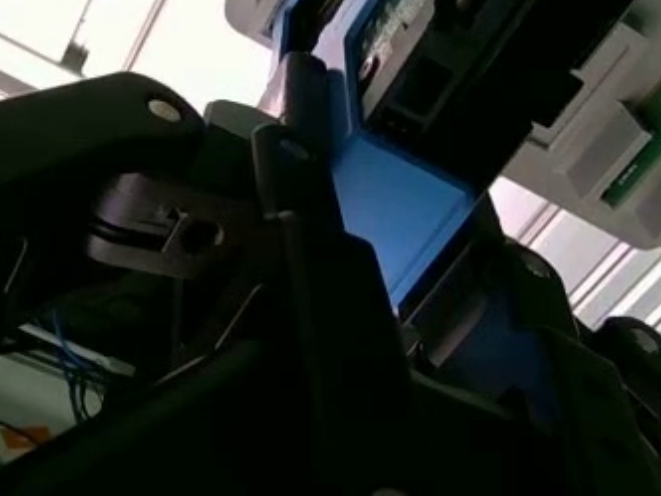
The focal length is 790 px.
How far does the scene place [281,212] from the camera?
98 mm

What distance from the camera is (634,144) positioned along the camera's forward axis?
0.286 m

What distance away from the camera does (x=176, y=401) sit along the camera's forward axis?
0.076 metres

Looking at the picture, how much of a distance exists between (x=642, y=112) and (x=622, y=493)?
24.5cm

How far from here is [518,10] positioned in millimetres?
111

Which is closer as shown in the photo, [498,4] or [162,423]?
[162,423]

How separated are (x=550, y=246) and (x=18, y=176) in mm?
289

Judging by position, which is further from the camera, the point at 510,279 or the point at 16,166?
the point at 510,279

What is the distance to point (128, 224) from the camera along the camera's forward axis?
0.344ft

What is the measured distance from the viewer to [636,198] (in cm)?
32.0

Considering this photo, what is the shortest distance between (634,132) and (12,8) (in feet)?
0.769

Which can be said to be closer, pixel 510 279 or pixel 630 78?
pixel 510 279

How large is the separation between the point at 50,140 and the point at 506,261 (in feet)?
0.228

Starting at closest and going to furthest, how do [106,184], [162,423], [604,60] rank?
[162,423] → [106,184] → [604,60]

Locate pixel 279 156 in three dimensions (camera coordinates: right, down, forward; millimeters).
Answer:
(-7, -13, 111)

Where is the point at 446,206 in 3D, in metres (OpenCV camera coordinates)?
(0.019, -0.007, 0.128)

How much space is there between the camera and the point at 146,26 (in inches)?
11.43

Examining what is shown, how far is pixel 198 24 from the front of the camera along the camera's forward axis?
0.290 meters

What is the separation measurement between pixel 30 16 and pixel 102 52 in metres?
0.029

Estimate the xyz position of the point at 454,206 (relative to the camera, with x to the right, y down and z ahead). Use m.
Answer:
(0.020, -0.007, 0.128)

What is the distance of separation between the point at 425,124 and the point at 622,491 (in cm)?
6.2

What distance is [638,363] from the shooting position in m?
0.120

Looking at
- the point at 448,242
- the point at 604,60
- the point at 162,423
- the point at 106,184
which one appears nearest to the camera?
the point at 162,423
